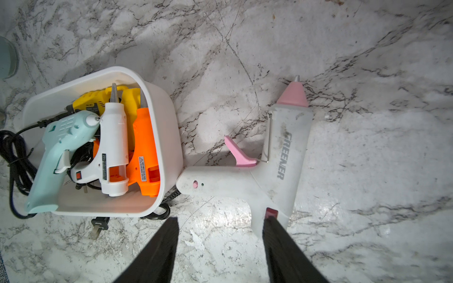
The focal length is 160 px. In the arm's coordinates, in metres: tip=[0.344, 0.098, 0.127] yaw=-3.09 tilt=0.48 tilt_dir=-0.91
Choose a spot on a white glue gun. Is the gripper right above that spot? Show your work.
White glue gun: at (263, 182)
Where the gripper would land: (244, 181)
Offset right in the image ≈ 0.020 m
Offset up in the image ≈ 0.002 m
Image right, in the arm's axes = (cos(yaw), sin(yaw)) = (cos(-3.09), sin(-3.09)) = (-0.999, -0.052)
Image up, in the arm's axes = (-sin(yaw), cos(yaw)) = (0.052, -0.999)
Move = offset right × image right + offset up × image up = 0.020 × (-0.999, -0.052) + 0.002 × (0.052, -0.999) = (-0.020, -0.003) m
Target = tip + move = (0.344, 0.098) + (-0.020, -0.003) = (0.324, 0.095) m
Length of the move = √((-0.020)² + (-0.003)²) = 0.02022 m
Lined up (within 0.02 m)? 0.02022 ≥ 0.02, so no
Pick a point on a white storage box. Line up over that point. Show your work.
White storage box: at (121, 203)
Where the gripper would land: (244, 181)
Offset right in the image ≈ -0.159 m
Offset up in the image ≈ -0.041 m
Image right, in the arm's axes = (cos(yaw), sin(yaw)) = (cos(-3.09), sin(-3.09)) = (-0.999, -0.052)
Image up, in the arm's axes = (-sin(yaw), cos(yaw)) = (0.052, -0.999)
Move = offset right × image right + offset up × image up = -0.159 × (-0.999, -0.052) + (-0.041) × (0.052, -0.999) = (0.157, 0.049) m
Target = tip + move = (0.344, 0.098) + (0.157, 0.049) = (0.501, 0.147) m
Length of the move = √(0.157² + 0.049²) = 0.164 m
Lined up to begin with (within 0.02 m)? 0.164 ≥ 0.02, so no
